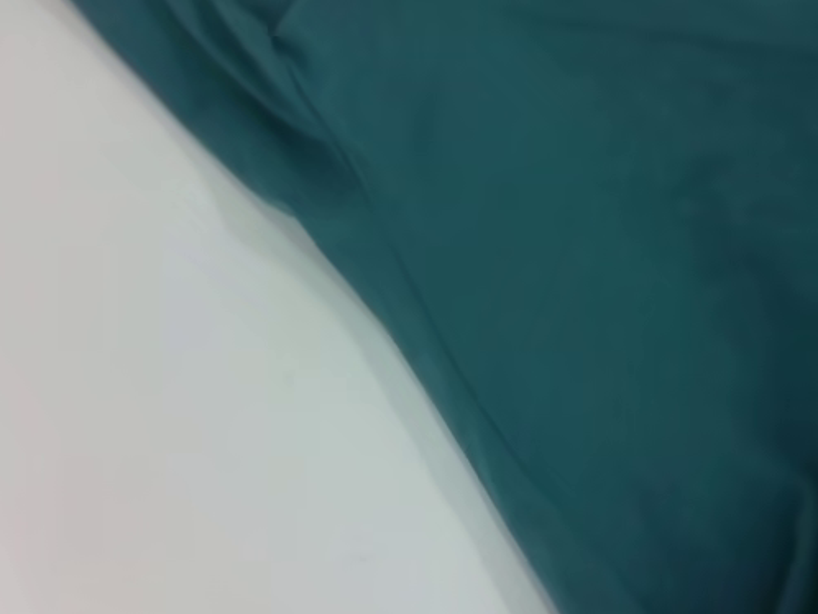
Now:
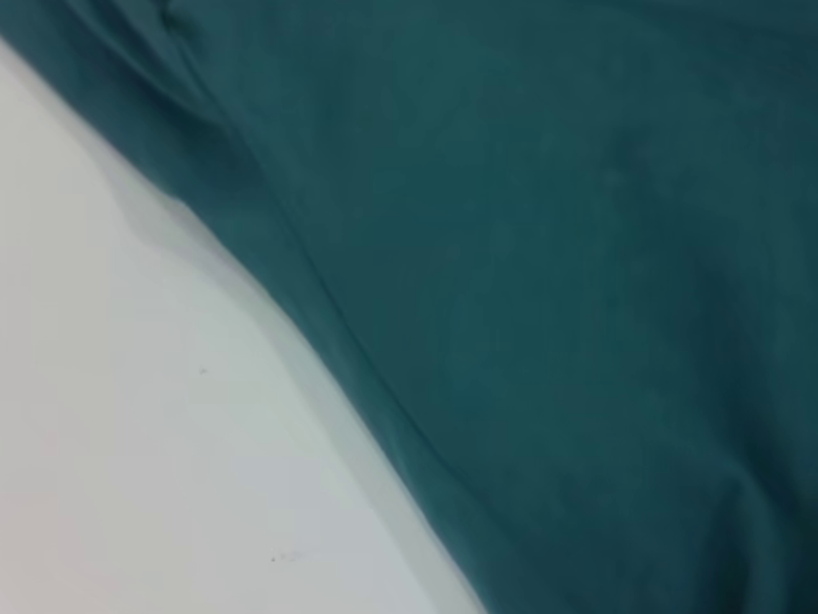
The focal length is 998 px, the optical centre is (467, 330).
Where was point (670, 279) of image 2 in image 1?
[736, 312]
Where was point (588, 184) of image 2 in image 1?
[661, 216]
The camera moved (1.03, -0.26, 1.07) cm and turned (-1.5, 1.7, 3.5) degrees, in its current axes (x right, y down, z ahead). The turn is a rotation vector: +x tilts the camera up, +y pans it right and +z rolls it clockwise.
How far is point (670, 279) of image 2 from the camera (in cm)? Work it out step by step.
In image 1: (736, 312)
Lens distortion: small
Corrected for the turn = (736, 312) rotated by (1.5, -1.7, -3.5) degrees = (702, 271)
Parallax in x = 702 - 670 = 32 px
Pixels from centre = 702 - 467 = 235 px
Depth = (focal length * move right - pixels from centre * move ahead) / parallax = (998 * 1.03 - 235 * 1.07) / 32 = (1027.94 - 251.45) / 32 = 776.49 / 32 = 24.3 cm
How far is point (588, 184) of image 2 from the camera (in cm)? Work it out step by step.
In image 1: (661, 216)
Lens distortion: small
Corrected for the turn = (661, 216) rotated by (1.5, -1.7, -3.5) degrees = (623, 179)
Parallax in x = 623 - 588 = 35 px
Pixels from centre = 623 - 467 = 156 px
Depth = (focal length * move right - pixels from centre * move ahead) / parallax = (998 * 1.03 - 156 * 1.07) / 35 = (1027.94 - 166.92) / 35 = 861.02 / 35 = 24.6 cm
